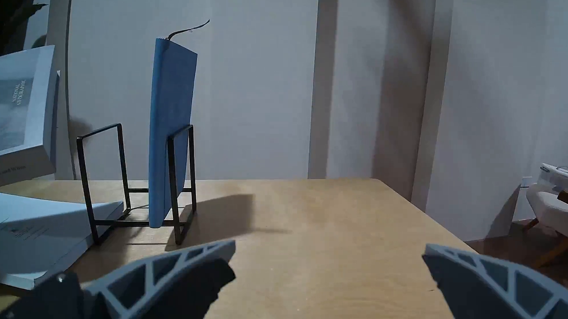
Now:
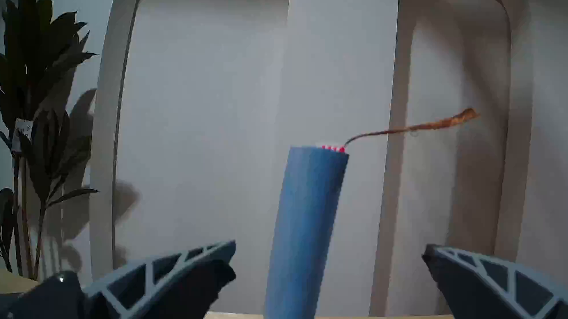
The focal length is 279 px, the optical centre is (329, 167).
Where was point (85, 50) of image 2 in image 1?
[35, 2]
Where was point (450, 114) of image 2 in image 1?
[376, 39]
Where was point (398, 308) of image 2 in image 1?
hidden
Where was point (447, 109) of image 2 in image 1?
[373, 34]
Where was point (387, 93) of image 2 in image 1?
[313, 20]
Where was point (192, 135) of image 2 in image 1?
[134, 68]
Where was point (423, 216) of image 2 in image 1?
[352, 134]
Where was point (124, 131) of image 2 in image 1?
[74, 70]
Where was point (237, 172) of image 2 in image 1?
hidden
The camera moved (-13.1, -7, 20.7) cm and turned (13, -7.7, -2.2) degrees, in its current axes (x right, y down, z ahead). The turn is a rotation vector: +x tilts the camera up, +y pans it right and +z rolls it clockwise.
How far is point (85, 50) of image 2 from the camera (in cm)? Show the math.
In image 1: (35, 2)
Lens distortion: too large to triangulate
Depth ~ 103.3 cm
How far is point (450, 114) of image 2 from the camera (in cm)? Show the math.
In image 1: (376, 39)
Lens distortion: small
Without the rotation = (376, 39) rotated by (-13, 7.7, 2.2) degrees = (414, 109)
Parallax in x = 414 - 450 = -36 px
Pixels from centre = 414 - 329 = 85 px
Depth = (focal length * move right - pixels from centre * move ahead) / parallax = (279 * (-13.1) - 85 * 20.7) / (-36) = (-3654.9 - 1759.5) / (-36) = -5414.4 / (-36) = 150.4 cm
